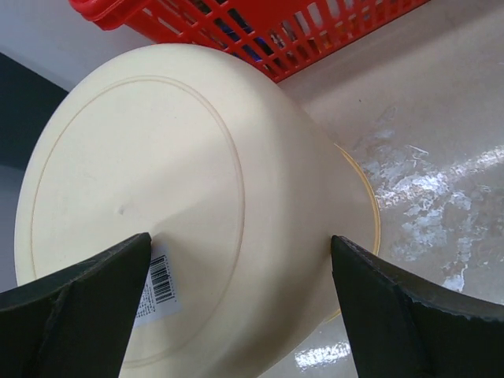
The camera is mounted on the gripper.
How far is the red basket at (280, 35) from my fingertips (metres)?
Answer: 0.248 m
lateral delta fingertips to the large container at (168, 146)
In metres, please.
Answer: left: 0.034 m
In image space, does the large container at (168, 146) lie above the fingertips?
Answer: yes
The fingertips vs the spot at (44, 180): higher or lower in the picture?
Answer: lower
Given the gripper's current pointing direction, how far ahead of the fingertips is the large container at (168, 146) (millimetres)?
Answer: 33 mm
